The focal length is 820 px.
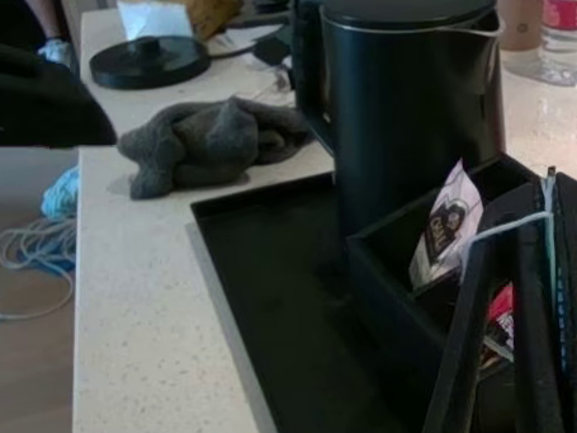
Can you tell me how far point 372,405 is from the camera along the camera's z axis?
0.488 m

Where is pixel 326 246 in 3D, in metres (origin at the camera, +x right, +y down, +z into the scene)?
(0.032, 0.024, 0.655)

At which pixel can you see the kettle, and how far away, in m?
(406,97), 0.540 m

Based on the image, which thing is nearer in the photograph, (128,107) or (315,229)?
(315,229)

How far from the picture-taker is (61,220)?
8.311 ft

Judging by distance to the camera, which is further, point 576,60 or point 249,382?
point 576,60

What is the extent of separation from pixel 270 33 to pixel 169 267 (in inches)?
19.28

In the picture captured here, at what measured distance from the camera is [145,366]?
0.566 metres

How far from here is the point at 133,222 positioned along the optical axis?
0.733 meters

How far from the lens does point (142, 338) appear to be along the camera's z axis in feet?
1.939

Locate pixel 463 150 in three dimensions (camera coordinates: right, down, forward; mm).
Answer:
(121, -46, 559)

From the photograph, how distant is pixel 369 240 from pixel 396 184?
52 mm

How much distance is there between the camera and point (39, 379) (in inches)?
76.45

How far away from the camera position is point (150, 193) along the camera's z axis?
772 millimetres

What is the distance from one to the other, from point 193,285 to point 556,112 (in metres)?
0.413

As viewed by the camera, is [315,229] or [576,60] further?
[576,60]

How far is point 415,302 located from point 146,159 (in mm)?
366

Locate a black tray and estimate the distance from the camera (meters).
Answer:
(273, 313), 0.589 meters

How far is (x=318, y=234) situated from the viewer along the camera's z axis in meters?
0.672
